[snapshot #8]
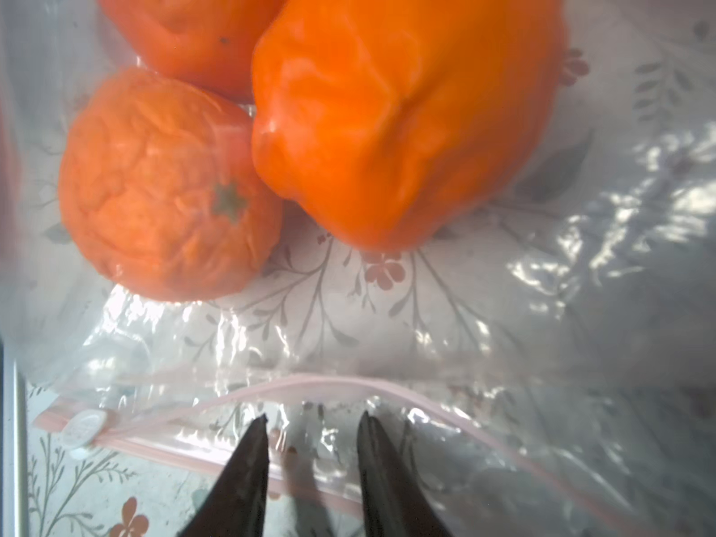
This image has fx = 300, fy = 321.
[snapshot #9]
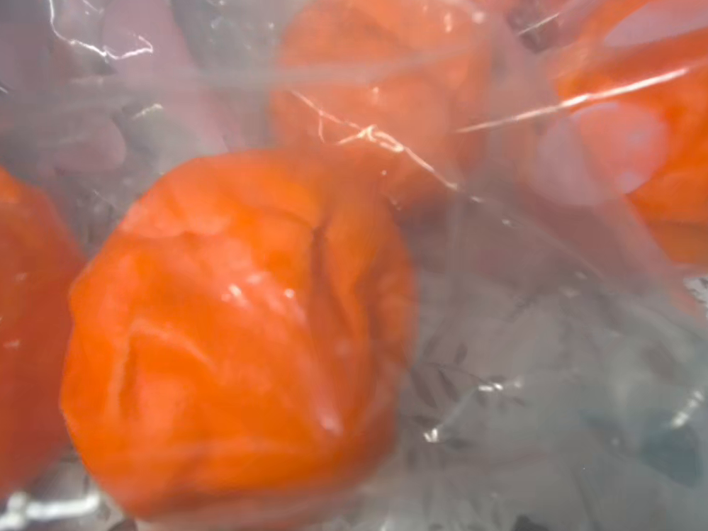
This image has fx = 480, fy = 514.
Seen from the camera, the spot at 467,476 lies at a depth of 13.1cm.
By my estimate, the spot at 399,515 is 12.4cm from the camera.
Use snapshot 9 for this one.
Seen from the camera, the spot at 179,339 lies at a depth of 8.3cm.
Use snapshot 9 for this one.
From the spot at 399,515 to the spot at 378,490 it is 0.8cm.
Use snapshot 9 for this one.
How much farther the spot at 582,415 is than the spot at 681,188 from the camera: 2.6cm.
